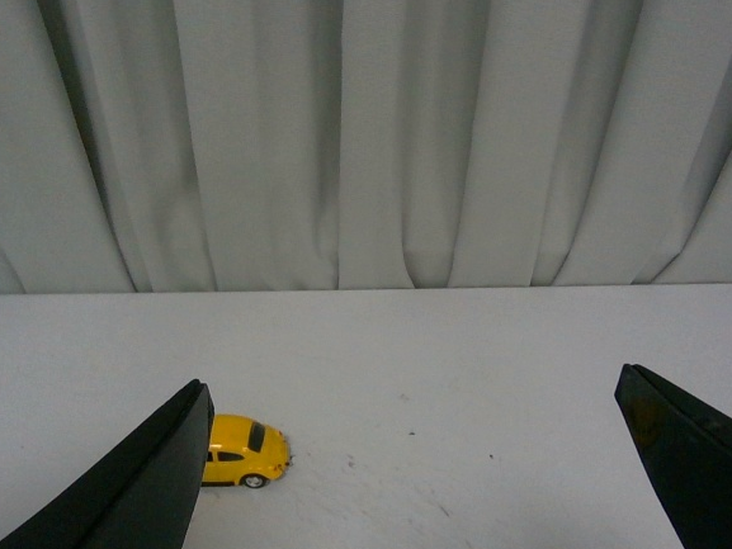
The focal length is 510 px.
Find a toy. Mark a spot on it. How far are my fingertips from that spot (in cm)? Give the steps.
Where the fingertips would meet: at (391, 383), depth ~ 10.0 cm
Toy: at (248, 453), depth ~ 34.0 cm
Forward = object depth - fingertip depth = 34.0 - 10.0 = 24.0 cm
Right of the fingertips ~ -7.8 cm
Down from the fingertips ~ 10.1 cm
Distance = sqrt(forward**2 + right**2 + down**2) = sqrt(24.0**2 + (-7.8)**2 + 10.1**2) = 27.2 cm
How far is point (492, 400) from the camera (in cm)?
45.3
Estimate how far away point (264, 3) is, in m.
0.397
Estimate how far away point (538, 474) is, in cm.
38.4
